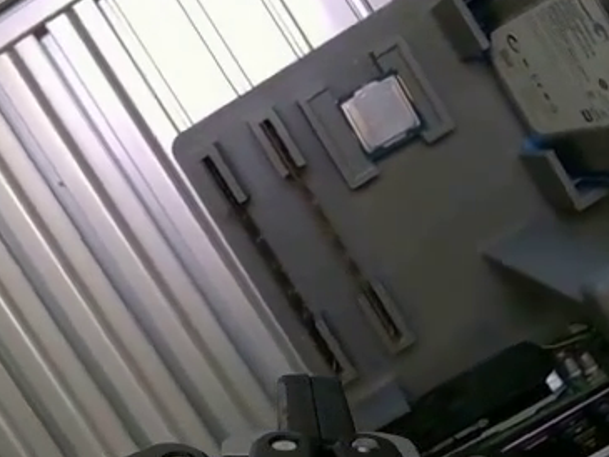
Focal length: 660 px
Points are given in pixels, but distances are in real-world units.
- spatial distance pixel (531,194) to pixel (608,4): 14.7 centimeters
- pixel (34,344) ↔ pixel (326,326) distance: 16.8 centimeters
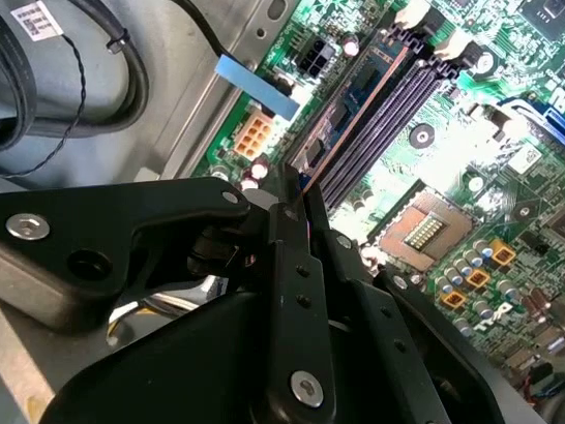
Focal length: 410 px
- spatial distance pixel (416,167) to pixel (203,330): 15.3 centimeters
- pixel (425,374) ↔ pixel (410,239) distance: 14.7 centimeters
